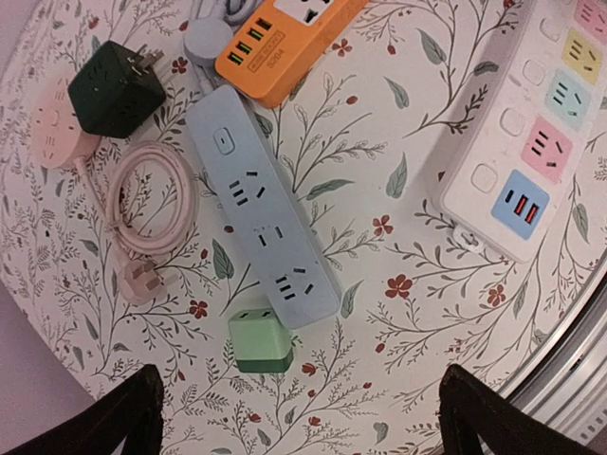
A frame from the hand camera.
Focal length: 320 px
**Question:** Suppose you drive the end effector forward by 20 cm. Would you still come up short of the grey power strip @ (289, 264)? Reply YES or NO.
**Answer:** NO

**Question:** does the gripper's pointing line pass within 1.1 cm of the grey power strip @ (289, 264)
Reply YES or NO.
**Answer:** NO

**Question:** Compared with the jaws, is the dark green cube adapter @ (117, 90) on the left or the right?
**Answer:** left

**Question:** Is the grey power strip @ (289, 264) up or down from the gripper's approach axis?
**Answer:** down

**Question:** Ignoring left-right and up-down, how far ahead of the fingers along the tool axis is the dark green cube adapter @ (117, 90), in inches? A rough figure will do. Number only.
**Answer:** 6

